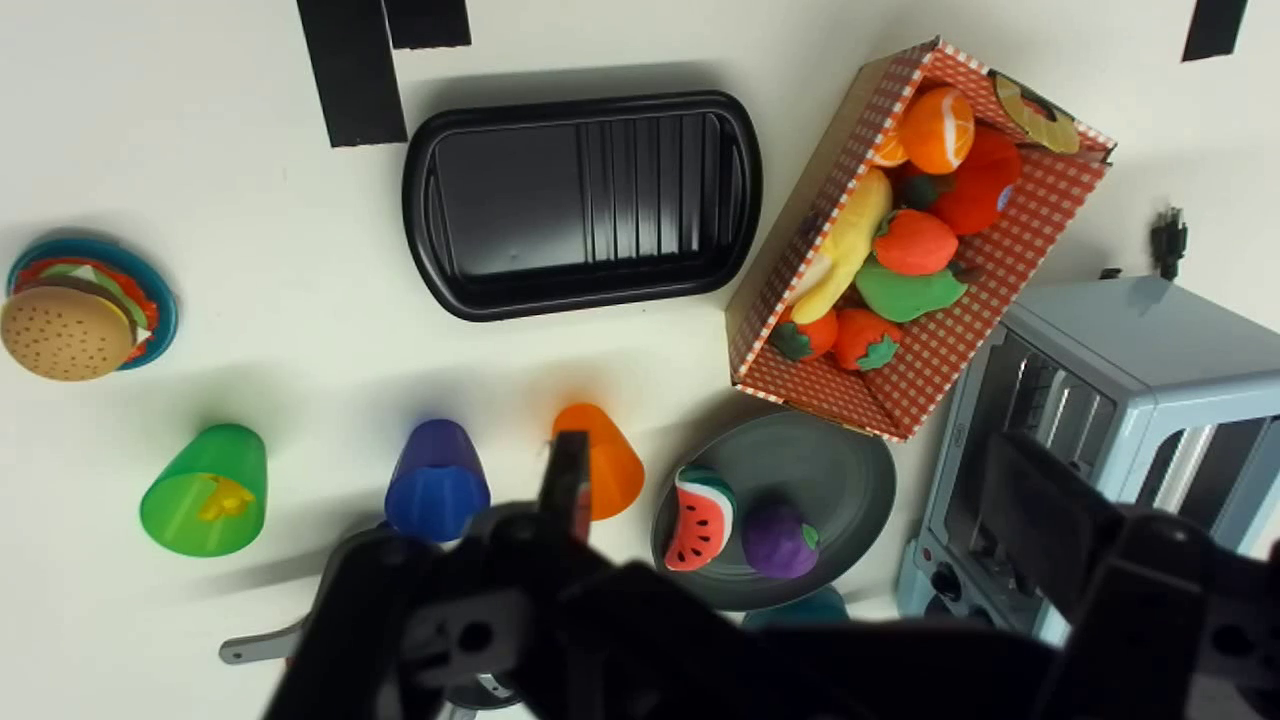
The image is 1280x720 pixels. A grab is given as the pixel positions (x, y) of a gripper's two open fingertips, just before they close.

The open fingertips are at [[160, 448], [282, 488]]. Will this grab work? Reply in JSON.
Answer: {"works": true}

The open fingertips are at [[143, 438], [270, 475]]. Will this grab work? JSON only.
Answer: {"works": false, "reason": "slips"}

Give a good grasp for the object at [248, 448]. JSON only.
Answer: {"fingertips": [[147, 471], [278, 504]]}

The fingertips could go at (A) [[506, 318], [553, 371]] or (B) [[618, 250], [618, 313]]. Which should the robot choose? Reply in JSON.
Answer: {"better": "B", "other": "misses"}

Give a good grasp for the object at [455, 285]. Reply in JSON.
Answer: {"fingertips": [[604, 318], [605, 247]]}

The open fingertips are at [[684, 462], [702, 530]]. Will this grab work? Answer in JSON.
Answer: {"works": false, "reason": "too_narrow"}

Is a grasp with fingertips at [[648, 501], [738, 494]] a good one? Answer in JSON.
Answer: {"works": true}

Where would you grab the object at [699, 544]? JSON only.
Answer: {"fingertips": [[649, 494], [740, 494]]}

